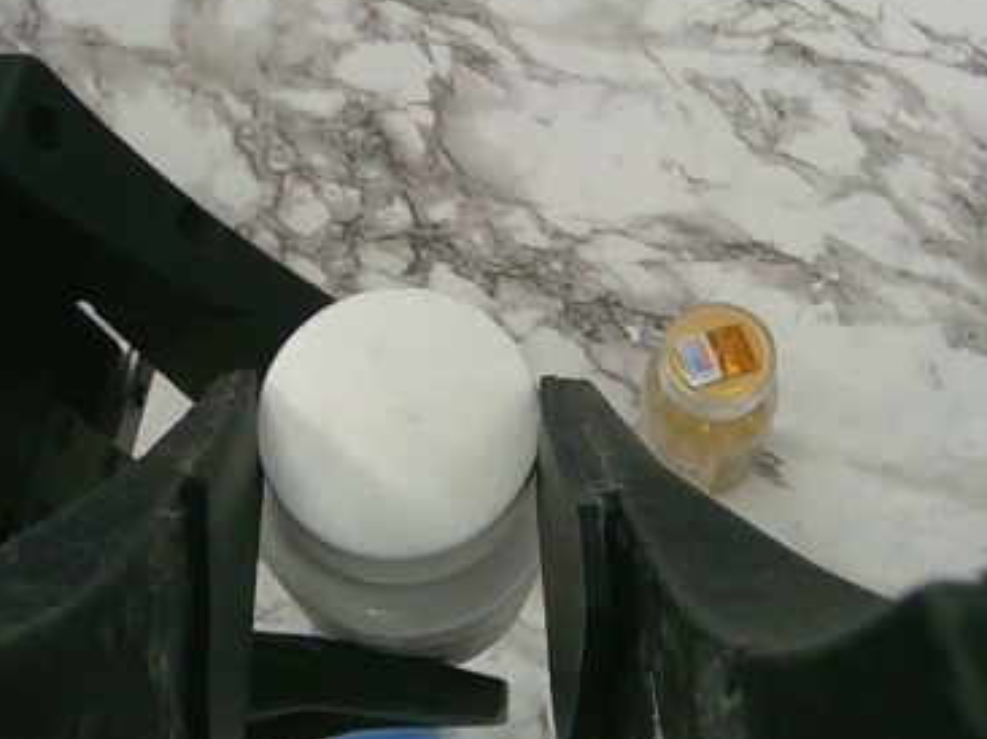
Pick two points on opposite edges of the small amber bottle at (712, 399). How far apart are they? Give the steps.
True span ≈ 4.7 cm
Endpoints: (643, 399), (775, 399)
Span in pixels = 775 - 643 = 132 px
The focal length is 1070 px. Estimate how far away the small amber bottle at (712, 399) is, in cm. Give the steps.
Depth = focal length · true span / span in pixels = 1070 · 4.7 / 132 = 38.1 cm
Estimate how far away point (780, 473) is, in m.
0.440
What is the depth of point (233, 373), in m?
0.140
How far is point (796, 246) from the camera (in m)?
0.491
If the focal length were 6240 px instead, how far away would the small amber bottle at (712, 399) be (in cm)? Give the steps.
Depth = focal length · true span / span in pixels = 6240 · 4.7 / 132 = 222.2 cm
